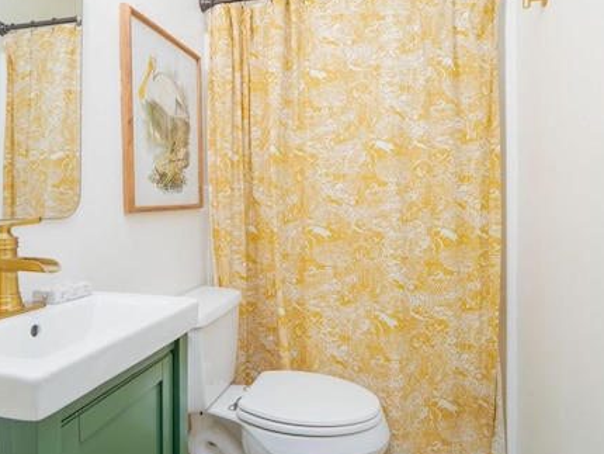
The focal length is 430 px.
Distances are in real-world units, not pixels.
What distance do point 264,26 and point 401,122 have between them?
0.68 meters

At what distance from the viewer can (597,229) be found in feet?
3.30

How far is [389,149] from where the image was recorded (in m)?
1.62

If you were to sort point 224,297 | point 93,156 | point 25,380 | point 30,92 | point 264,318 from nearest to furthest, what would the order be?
point 25,380
point 30,92
point 93,156
point 224,297
point 264,318

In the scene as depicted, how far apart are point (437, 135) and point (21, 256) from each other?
1374 mm

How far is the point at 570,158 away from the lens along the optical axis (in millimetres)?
1135

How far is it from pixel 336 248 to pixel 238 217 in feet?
1.36

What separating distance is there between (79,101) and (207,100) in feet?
2.50

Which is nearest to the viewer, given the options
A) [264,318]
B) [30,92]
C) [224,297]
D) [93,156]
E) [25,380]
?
[25,380]

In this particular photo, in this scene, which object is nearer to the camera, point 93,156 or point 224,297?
point 93,156

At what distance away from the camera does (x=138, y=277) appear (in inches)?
52.3

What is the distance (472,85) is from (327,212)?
693 mm

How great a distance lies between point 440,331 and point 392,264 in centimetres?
29

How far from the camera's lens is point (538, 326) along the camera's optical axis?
1398 millimetres

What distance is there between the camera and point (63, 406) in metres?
0.56

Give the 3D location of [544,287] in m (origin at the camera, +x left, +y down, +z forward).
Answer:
(-0.71, 0.17, 1.34)

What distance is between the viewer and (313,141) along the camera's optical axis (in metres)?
1.68

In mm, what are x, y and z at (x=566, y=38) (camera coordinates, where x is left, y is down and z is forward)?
(-678, -489, 1143)

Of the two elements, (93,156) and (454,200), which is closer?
(93,156)

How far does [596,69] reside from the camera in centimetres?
99

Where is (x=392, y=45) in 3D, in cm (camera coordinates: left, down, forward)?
(-33, -68, 160)

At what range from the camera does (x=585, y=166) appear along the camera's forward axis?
1.06 m
